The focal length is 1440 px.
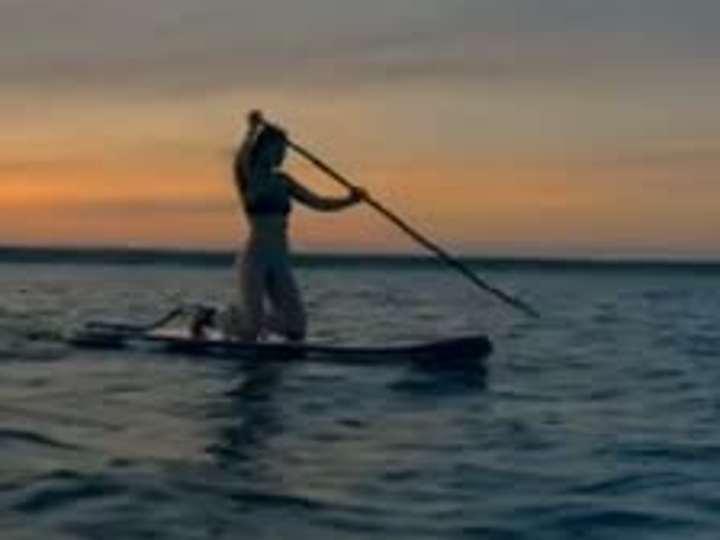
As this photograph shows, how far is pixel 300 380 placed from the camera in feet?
62.0

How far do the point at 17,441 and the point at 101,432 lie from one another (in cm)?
96

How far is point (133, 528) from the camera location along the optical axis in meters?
9.09

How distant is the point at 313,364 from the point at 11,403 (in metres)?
5.59

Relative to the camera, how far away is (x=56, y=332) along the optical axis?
1185 inches

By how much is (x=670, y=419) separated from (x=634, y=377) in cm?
552

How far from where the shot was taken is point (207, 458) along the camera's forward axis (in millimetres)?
12123

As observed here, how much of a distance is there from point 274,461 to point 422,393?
19.6 feet

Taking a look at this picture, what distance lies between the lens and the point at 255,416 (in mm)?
15014

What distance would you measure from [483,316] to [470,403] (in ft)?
97.3

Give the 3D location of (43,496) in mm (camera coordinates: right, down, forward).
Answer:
(-2258, 1615, 10243)

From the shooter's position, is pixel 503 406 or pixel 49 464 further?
pixel 503 406

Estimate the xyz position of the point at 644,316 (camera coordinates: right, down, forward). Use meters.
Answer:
(9.45, 1.55, 48.39)

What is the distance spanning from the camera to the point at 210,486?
422 inches

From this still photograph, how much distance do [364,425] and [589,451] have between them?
249cm

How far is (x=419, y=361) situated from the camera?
2022 centimetres

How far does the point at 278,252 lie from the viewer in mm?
20240

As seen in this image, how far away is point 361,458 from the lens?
12421mm

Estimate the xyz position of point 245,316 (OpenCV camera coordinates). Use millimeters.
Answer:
(-1659, 677, 20863)

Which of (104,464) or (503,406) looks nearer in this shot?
(104,464)

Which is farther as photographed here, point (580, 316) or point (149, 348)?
point (580, 316)

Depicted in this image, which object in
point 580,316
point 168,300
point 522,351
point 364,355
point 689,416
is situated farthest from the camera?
point 168,300

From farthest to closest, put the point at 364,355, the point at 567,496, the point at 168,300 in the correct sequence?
the point at 168,300 > the point at 364,355 > the point at 567,496
